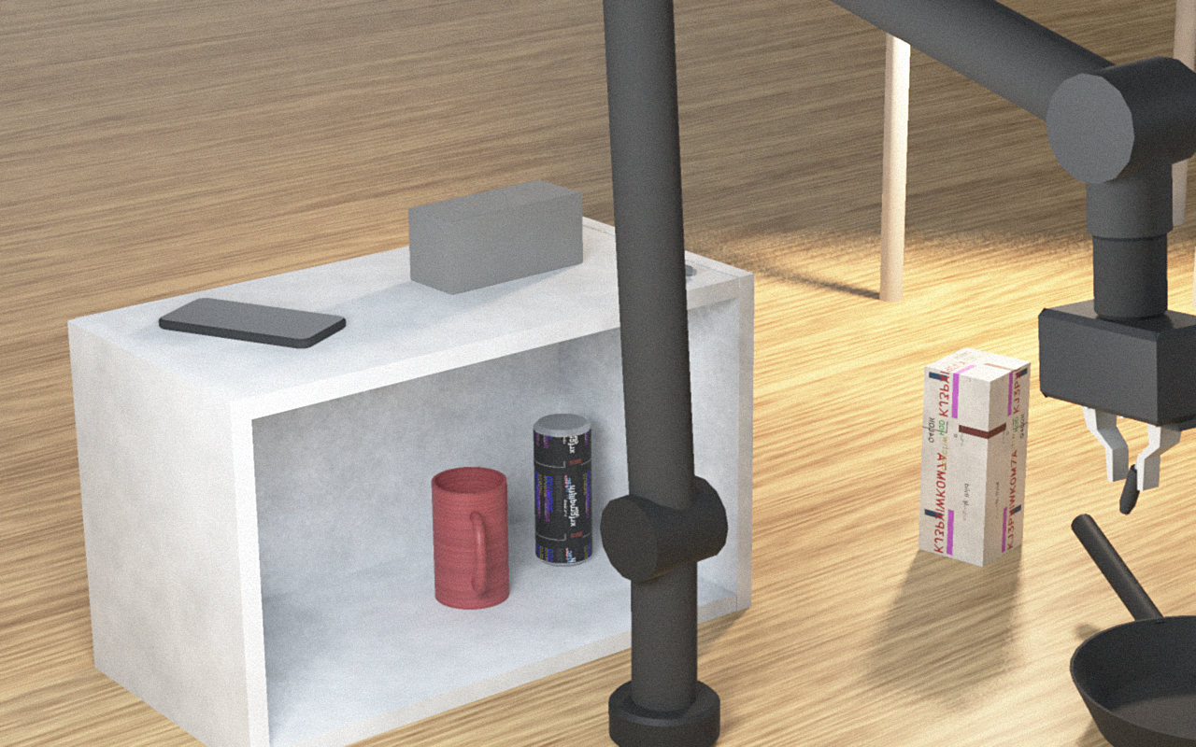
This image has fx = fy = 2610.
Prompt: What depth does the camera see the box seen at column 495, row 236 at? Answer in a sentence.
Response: The depth is 2.22 m.

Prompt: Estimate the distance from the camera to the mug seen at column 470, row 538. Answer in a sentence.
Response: The camera is 2.29 m from the mug seen at column 470, row 538.

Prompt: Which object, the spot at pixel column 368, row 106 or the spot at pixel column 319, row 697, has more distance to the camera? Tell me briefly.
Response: The spot at pixel column 368, row 106.

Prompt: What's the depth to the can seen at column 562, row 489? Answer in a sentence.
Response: The camera is 2.37 m from the can seen at column 562, row 489.

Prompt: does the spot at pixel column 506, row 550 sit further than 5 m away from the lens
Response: No

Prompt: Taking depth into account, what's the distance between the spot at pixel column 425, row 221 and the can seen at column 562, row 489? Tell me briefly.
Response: Approximately 0.31 m.

